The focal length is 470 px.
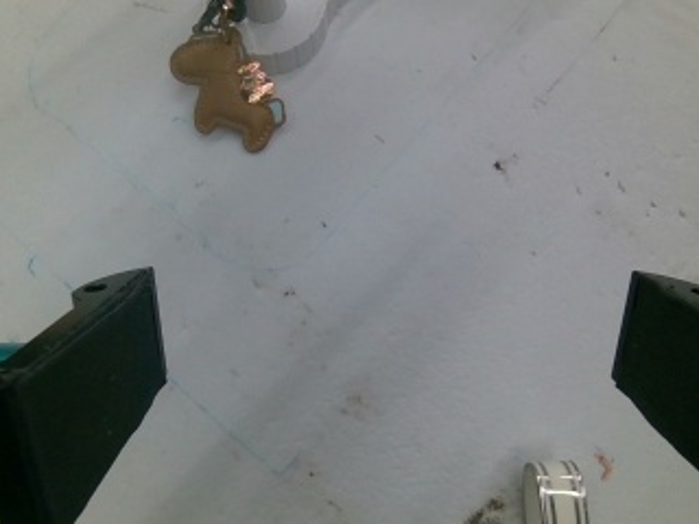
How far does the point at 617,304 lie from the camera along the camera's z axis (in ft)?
0.70

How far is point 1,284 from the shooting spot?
20.4 centimetres

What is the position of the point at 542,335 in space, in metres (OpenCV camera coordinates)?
(0.084, 0.032, 0.208)

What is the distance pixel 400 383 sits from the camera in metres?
0.20

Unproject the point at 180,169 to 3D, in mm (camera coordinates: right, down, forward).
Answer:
(-79, -43, 217)

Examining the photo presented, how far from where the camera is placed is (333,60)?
0.23 meters

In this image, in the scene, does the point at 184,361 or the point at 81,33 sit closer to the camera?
the point at 184,361

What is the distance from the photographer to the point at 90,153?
217 mm

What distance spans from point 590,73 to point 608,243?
0.09m

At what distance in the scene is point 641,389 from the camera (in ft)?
0.30

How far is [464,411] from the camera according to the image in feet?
0.66

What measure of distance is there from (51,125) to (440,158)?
0.18 m

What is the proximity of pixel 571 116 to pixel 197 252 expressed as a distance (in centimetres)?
18.8

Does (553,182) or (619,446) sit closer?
(619,446)

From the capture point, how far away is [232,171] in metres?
0.22

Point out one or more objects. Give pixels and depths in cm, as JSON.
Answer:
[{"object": "small white banded cylinder", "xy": [551, 494], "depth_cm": 17.6}, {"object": "charm", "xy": [230, 92], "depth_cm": 21.2}]

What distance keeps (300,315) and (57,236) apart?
0.378ft
